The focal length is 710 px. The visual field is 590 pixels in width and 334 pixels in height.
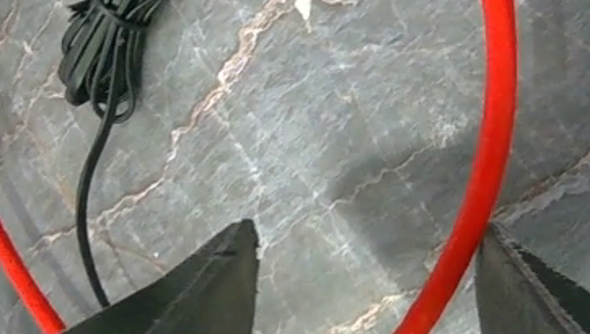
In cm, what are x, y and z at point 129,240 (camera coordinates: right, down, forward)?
(-4.8, 2.1, 21.4)

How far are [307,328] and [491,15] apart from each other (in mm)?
94

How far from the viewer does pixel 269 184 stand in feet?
0.592

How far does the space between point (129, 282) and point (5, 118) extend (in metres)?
0.068

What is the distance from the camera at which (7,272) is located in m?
0.227

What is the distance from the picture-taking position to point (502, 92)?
0.131m

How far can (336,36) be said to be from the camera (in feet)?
0.531

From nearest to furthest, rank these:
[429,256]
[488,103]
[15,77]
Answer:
1. [488,103]
2. [429,256]
3. [15,77]

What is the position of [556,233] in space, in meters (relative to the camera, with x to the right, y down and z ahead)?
(0.055, 0.014, 0.141)

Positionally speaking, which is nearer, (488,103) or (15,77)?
(488,103)

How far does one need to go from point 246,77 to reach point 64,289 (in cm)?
10.4

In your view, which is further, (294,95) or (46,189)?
(46,189)

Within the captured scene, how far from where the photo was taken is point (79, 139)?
21.7 cm

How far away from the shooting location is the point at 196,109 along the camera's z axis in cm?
19.0

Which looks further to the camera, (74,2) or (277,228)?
(74,2)

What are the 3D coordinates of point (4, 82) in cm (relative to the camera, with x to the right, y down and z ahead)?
(-9.0, -2.7, 23.1)

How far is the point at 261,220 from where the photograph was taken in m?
0.184

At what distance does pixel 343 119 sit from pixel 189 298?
74 mm

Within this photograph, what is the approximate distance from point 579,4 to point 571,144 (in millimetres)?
28

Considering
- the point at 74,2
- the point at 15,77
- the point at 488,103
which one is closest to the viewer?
the point at 488,103

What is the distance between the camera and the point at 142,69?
0.197 metres

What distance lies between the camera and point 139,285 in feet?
0.706

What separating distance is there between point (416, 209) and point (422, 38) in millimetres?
39
